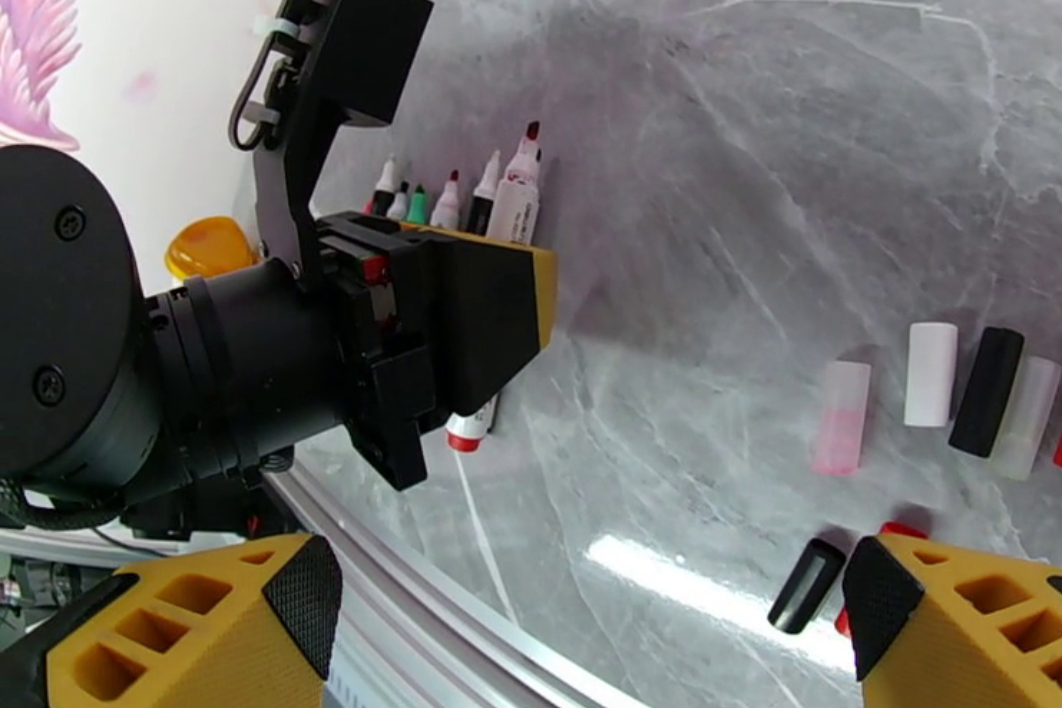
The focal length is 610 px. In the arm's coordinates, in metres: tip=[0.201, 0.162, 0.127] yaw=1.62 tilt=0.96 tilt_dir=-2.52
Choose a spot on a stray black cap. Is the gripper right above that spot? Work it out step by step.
Stray black cap: pixel (806, 584)
Where the gripper would land: (821, 503)
Error right in the picture ≈ -0.001 m
Error up in the picture ≈ -0.026 m
Picture right, in the arm's axes = (cos(yaw), sin(yaw)) = (cos(1.62), sin(1.62)) = (-0.049, 0.999)
Picture up, in the arm's axes = (-sin(yaw), cos(yaw)) = (-0.999, -0.049)
Move = error right * picture right + error up * picture up = -0.001 * (-0.049, 0.999) + (-0.026) * (-0.999, -0.049) = (0.026, 0.000) m
New position = tip + move = (0.201, 0.162) + (0.026, 0.000) = (0.227, 0.162) m
Length of the move = sqrt(0.026^2 + 0.000^2) = 0.026 m
Lined up (within 0.02 m)? 0.026 >= 0.02, so no
